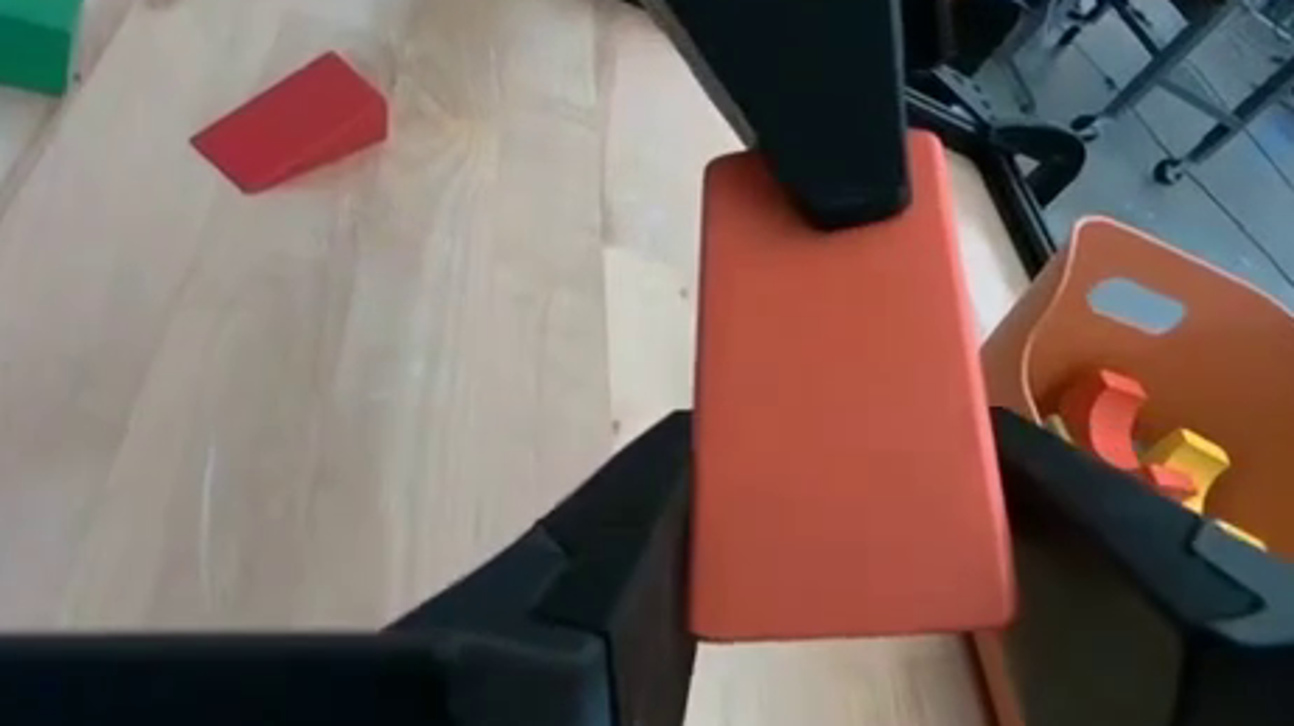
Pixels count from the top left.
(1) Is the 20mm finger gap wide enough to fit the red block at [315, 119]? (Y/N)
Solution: N
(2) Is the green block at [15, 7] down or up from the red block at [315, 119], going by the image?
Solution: up
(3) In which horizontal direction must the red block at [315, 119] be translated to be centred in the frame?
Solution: right
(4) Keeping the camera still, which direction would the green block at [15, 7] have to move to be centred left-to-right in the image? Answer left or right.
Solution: right
